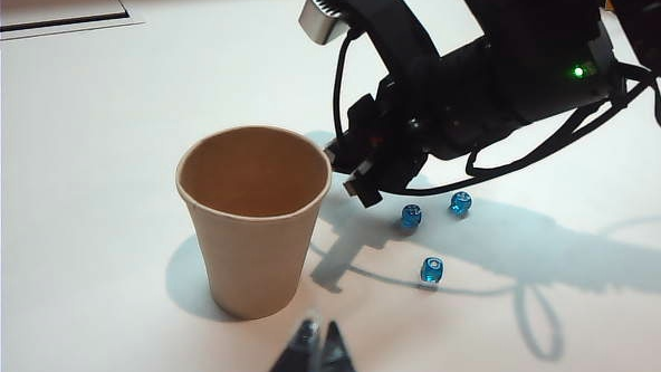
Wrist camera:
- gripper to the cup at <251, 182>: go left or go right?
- left
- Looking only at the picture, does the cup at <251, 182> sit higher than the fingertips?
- yes
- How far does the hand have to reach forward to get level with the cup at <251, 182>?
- roughly 18.6 centimetres
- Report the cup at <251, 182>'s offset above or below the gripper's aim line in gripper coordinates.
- down: 9.0 centimetres
